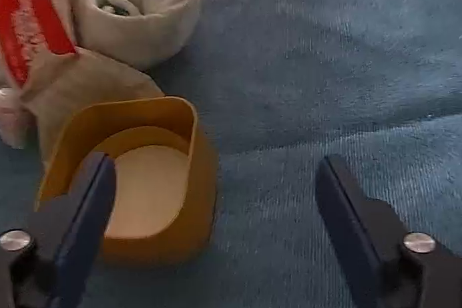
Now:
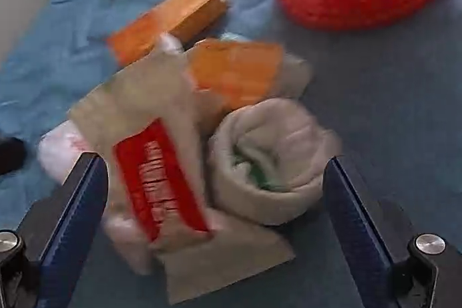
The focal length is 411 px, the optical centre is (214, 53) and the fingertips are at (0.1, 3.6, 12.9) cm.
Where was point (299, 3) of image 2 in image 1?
out of view
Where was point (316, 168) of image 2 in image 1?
out of view
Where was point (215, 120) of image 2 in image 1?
out of view
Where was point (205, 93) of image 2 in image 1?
out of view
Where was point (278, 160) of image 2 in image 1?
[141, 3]
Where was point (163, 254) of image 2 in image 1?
[33, 98]
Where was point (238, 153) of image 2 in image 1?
[105, 0]
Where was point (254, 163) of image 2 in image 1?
[119, 7]
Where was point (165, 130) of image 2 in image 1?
out of view
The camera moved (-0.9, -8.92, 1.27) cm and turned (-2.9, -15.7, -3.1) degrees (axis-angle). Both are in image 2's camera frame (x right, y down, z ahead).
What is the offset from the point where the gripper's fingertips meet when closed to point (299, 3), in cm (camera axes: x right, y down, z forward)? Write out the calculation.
Match in image 1: out of view, so can't triangulate
Depth by eye ≈ 27.9 cm
Right of the camera = (x − centre x) × depth ÷ focal length = (299 − 214) × 27.9 ÷ 411 = 5.8 cm
Down from the camera = (y − centre y) × depth ÷ focal length = (3 − 53) × 27.9 ÷ 411 = -3.4 cm
From the fingertips = (right, down, depth) − fingertips = (5.8, -3.4, 27.9) − (0.1, 3.6, 12.9) = (5.7, -7.0, 15.0) cm
Between the fingers? no
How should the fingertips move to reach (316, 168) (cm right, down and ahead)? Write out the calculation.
Match in image 1: out of view, so can't triangulate
Depth by eye ≈ 18.3 cm
Right of the camera ≈ 4.8 cm
Down from the camera ≈ 5.4 cm
From the fingertips = (right, down, depth) − fingertips = (4.8, 5.4, 18.3) − (0.1, 3.6, 12.9) = (4.7, 1.8, 5.4) cm
Between the fingers? no
